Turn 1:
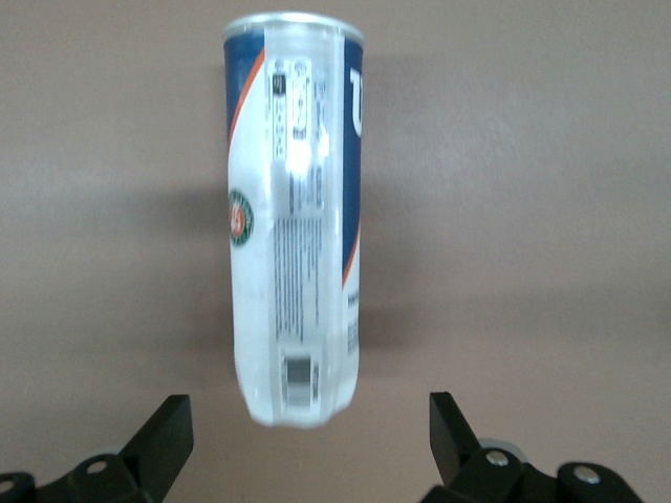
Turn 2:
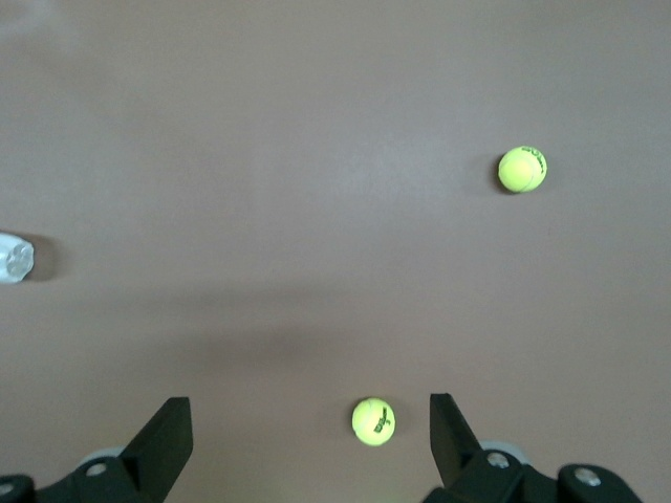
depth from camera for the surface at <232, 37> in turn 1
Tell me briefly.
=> Around 0.183 meters.
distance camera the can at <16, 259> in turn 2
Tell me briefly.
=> Maybe 0.623 meters.
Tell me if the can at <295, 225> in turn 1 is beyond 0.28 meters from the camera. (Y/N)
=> N.
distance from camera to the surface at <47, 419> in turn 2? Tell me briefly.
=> Roughly 0.684 meters.
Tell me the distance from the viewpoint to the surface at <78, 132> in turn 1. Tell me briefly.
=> Maybe 0.270 meters.
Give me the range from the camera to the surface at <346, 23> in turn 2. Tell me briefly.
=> Somewhere near 0.623 meters.
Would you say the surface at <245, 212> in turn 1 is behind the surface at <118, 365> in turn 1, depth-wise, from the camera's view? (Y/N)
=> N.
